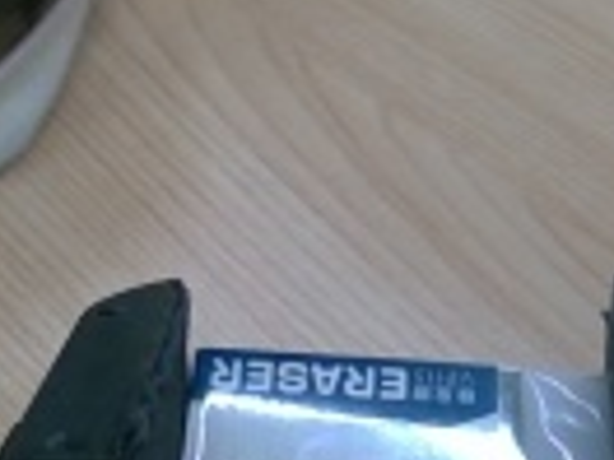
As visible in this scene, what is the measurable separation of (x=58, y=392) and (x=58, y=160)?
0.126 m

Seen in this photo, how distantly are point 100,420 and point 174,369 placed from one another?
14mm

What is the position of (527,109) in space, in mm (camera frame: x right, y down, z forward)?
(43, -23, 198)

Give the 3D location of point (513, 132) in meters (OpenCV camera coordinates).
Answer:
(0.040, -0.018, 0.195)

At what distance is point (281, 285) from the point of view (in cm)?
18.0

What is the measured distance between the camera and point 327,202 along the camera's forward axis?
18.9cm

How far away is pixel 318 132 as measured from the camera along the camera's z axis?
0.648 feet

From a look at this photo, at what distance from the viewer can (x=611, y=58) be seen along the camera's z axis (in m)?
0.204

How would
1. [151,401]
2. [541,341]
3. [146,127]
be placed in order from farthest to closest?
1. [146,127]
2. [541,341]
3. [151,401]

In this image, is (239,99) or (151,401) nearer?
(151,401)

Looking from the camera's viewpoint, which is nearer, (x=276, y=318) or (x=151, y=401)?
(x=151, y=401)

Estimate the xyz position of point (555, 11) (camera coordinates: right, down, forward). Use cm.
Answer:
(5.1, -4.5, 21.1)

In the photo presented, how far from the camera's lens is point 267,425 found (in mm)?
88

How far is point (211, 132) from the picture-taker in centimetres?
19.9

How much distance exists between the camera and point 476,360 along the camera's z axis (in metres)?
0.170

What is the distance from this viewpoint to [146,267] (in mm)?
183

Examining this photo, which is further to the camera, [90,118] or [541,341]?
[90,118]

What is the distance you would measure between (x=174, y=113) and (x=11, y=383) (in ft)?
0.205

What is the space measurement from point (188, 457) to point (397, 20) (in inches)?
5.63

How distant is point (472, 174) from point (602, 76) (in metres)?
0.036

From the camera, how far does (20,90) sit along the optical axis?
199mm

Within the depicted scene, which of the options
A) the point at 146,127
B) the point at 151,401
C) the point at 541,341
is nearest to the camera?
the point at 151,401

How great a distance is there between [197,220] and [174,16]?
0.052 meters
